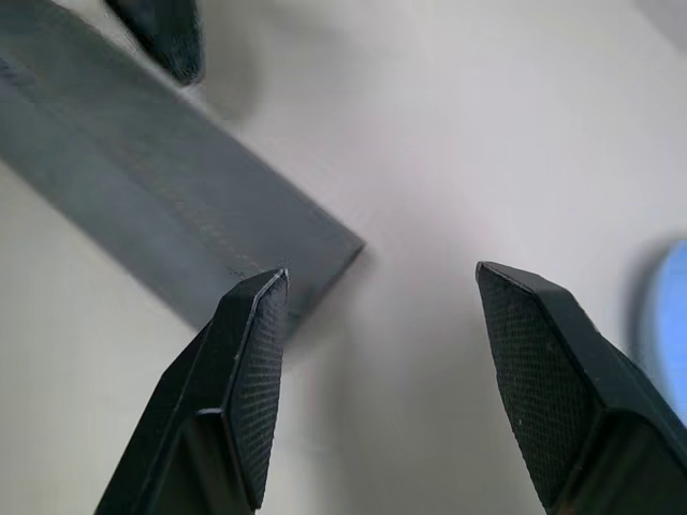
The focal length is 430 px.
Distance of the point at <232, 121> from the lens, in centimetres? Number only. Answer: 19.3
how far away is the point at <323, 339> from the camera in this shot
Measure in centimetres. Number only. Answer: 15.5
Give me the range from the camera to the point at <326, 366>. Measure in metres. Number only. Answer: 0.150
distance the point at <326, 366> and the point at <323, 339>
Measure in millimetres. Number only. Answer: 10
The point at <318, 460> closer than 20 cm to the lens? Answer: yes
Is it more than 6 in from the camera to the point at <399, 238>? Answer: yes
